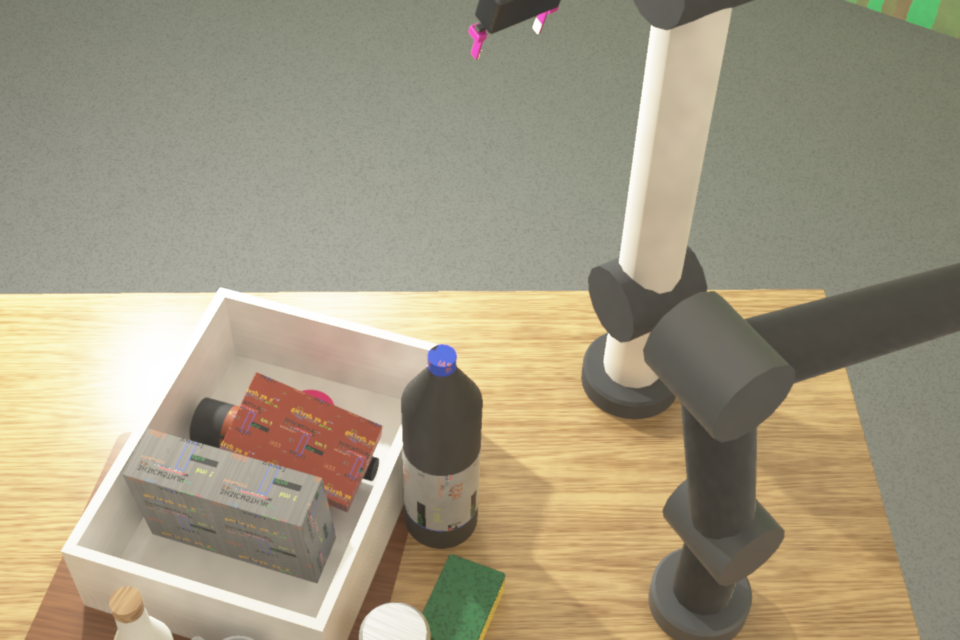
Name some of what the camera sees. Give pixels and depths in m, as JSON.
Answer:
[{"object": "box", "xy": [232, 504], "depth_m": 1.384}]

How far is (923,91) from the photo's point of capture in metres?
3.081

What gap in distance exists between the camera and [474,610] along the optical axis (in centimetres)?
144.2

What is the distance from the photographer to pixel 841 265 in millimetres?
2702

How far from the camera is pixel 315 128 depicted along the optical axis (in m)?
2.938

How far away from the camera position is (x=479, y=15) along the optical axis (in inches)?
62.19

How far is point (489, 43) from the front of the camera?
3.158 m

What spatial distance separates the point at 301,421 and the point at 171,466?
0.522 feet

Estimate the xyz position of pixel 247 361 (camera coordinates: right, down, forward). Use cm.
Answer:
(-30.7, 5.5, 170.3)

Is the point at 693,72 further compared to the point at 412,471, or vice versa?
the point at 412,471

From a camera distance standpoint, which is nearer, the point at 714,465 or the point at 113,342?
the point at 714,465

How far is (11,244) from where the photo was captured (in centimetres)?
267.9

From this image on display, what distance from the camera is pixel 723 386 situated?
1041mm

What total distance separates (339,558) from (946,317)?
28.73 inches

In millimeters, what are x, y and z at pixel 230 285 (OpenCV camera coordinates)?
(-507, -70, 2621)

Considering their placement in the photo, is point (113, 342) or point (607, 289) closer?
point (607, 289)

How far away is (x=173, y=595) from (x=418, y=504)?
0.940 ft

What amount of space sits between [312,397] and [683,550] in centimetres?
45.6
